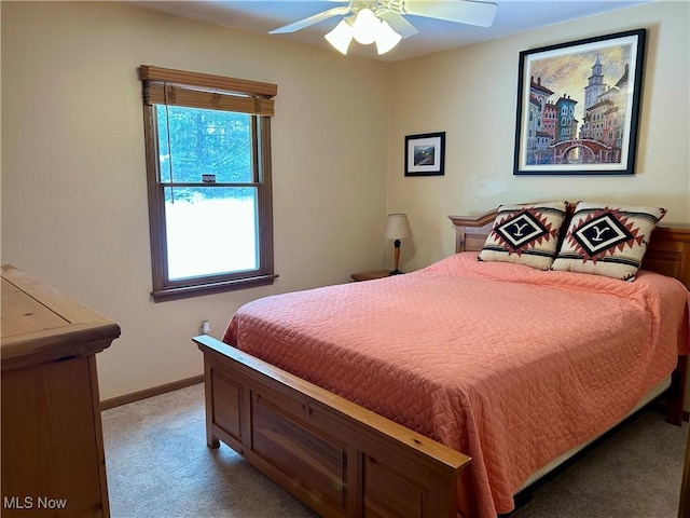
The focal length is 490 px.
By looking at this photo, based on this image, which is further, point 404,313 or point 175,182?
point 175,182

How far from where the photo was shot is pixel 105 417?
2912 millimetres

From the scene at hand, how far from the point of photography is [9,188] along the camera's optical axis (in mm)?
2590

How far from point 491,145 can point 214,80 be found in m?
2.03

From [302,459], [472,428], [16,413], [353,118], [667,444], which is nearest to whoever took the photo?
[16,413]

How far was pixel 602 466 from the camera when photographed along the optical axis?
7.88 ft

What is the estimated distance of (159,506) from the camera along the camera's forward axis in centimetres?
212

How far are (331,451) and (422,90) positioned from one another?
3169mm

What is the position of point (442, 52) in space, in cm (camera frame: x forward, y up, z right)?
(390, 164, 78)

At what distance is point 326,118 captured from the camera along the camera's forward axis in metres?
3.94

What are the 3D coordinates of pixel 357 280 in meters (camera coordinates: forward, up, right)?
(4.14, -0.18, 0.10)

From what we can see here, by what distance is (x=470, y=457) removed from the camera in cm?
149

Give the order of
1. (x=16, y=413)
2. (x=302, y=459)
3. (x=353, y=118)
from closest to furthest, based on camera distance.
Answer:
(x=16, y=413) → (x=302, y=459) → (x=353, y=118)

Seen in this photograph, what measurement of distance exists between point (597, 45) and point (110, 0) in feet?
9.66

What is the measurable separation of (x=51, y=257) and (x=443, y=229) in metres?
2.80

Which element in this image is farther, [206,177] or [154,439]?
[206,177]

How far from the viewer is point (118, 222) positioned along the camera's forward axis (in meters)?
2.98

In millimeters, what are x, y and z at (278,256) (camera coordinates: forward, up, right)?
(3777, 21, -511)

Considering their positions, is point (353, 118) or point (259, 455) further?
point (353, 118)

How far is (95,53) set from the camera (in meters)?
2.81

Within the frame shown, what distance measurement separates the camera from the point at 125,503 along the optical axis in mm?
2139

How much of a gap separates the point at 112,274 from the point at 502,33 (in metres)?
3.08

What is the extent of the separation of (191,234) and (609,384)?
2.59 meters
